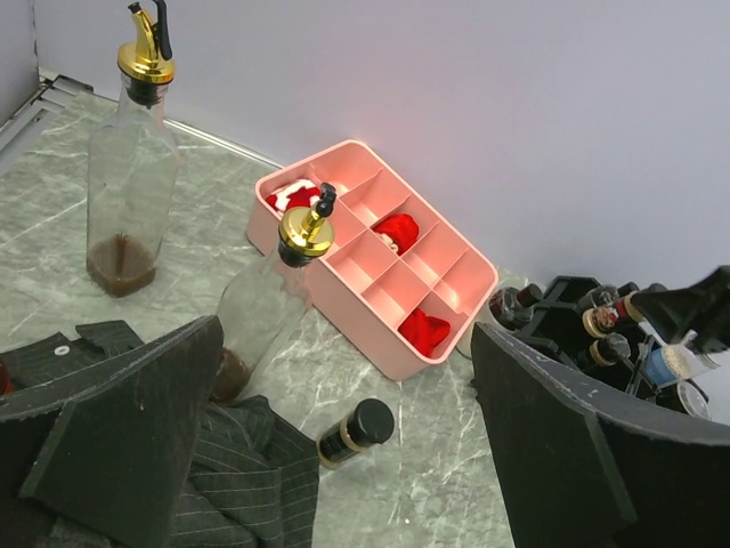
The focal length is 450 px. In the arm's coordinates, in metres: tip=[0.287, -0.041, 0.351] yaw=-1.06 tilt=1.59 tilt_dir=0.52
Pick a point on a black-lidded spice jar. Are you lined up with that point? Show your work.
Black-lidded spice jar: pixel (368, 427)
Spot straight below the gripper: (198, 495)
Error right in the picture ≈ 0.131 m
Error up in the picture ≈ 0.074 m
Picture right, in the arm's axes = (cos(yaw), sin(yaw)) = (cos(-1.06), sin(-1.06)) = (0.489, -0.872)
Picture up, in the arm's axes = (-sin(yaw), cos(yaw)) = (0.872, 0.489)
Move = error right × picture right + error up × picture up = 0.131 × (0.489, -0.872) + 0.074 × (0.872, 0.489) = (0.129, -0.078) m
Goal = tip + move = (0.287, -0.041) + (0.129, -0.078) = (0.416, -0.119) m
Distance to move = √(0.129² + (-0.078)²) = 0.151 m
Lined up (within 0.02 m)? 0.151 ≥ 0.02, so no
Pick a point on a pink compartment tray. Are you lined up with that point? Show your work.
Pink compartment tray: pixel (358, 297)
Spot straight below the gripper: (198, 495)
Error right in the picture ≈ 0.124 m
Error up in the picture ≈ 0.230 m
Picture right, in the arm's axes = (cos(yaw), sin(yaw)) = (cos(-1.06), sin(-1.06)) = (0.489, -0.872)
Picture up, in the arm's axes = (-sin(yaw), cos(yaw)) = (0.872, 0.489)
Move = error right × picture right + error up × picture up = 0.124 × (0.489, -0.872) + 0.230 × (0.872, 0.489) = (0.261, 0.004) m
Goal = tip + move = (0.287, -0.041) + (0.261, 0.004) = (0.548, -0.037) m
Distance to move = √(0.261² + 0.004²) = 0.261 m
Lined up (within 0.02 m)? 0.261 ≥ 0.02, so no
